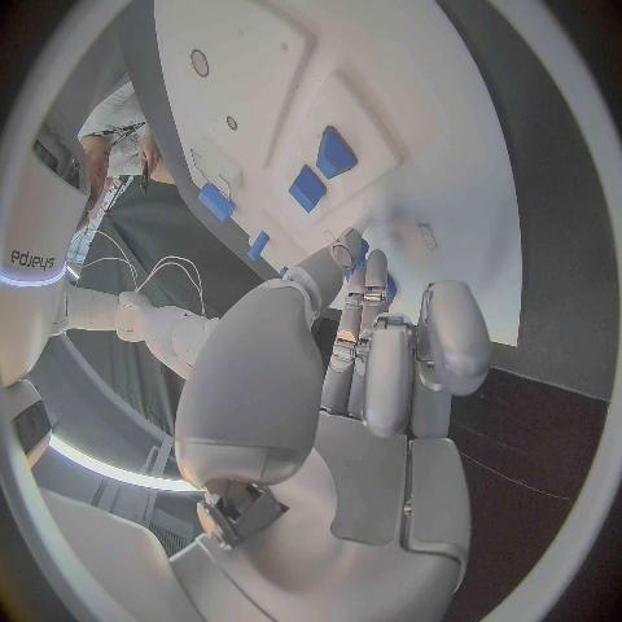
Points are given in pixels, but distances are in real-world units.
| direct distance the point at (x=401, y=198)–the point at (x=161, y=305) | 1.360 m |
| range to the point at (x=294, y=127) | 0.092 m |
| the point at (x=236, y=154) z distance from camera | 0.148 m |
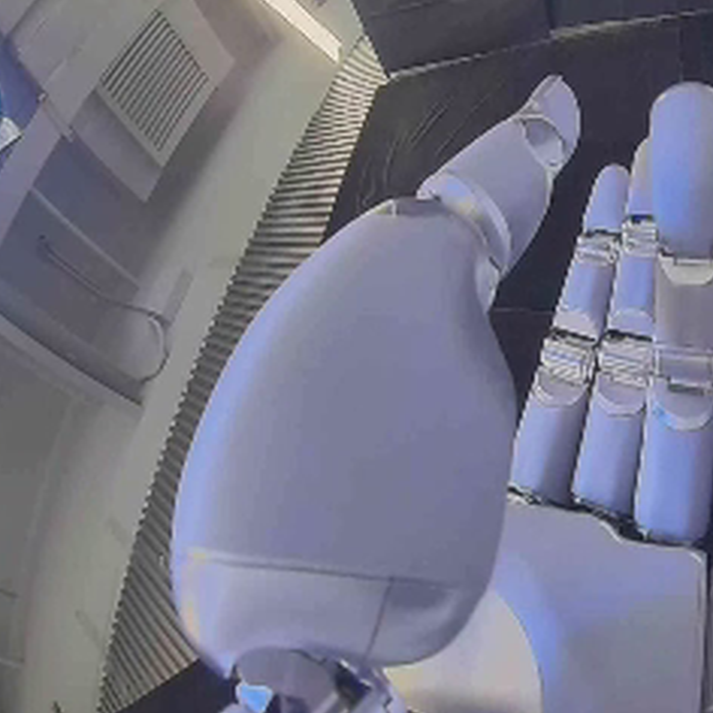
| direct distance the point at (x=194, y=216)–the point at (x=155, y=216) | 0.173 m |
| range to the point at (x=155, y=216) | 1.619 m |
| the point at (x=527, y=10) z distance from camera | 0.930 m |
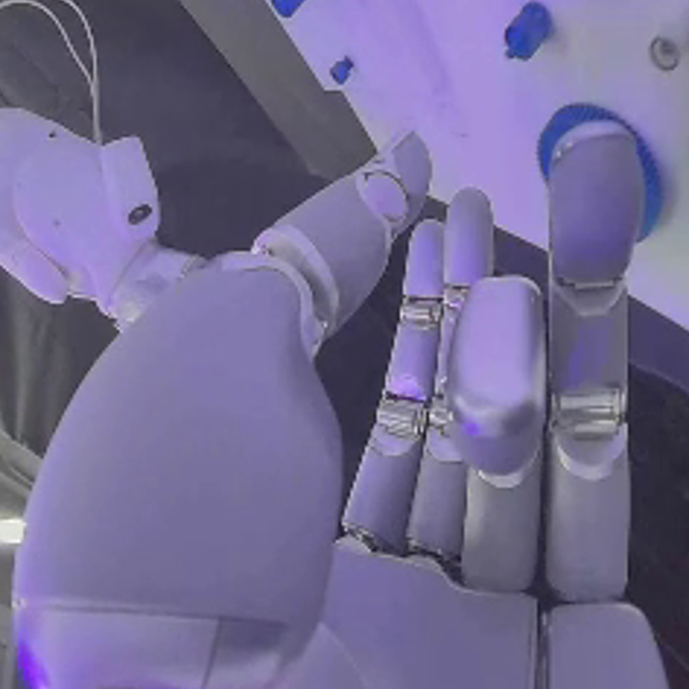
| direct distance the point at (x=646, y=106)–the point at (x=94, y=4) | 1.189 m |
| range to the point at (x=544, y=45) | 0.131 m |
| the point at (x=658, y=249) z distance from camera | 0.150 m |
